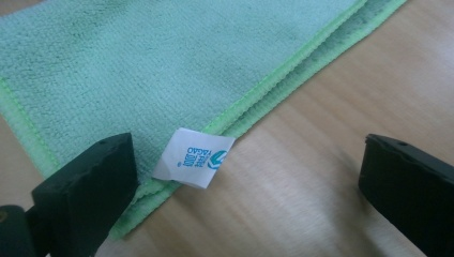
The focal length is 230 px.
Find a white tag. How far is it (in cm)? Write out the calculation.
Position in the image: (196, 151)
Opposite edges: (187, 184), (199, 133)
Span in the image = sqrt((199 - 187)^2 + (184 - 133)^2) = 52 px
Actual span: about 2.1 cm
Depth = focal length * actual span / span in the image = 230 * 2.1 / 52 = 9.3 cm
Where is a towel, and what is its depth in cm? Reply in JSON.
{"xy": [140, 66], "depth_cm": 12.0}
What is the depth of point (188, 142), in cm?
9.2
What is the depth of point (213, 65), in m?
0.119
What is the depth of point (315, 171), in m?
0.098
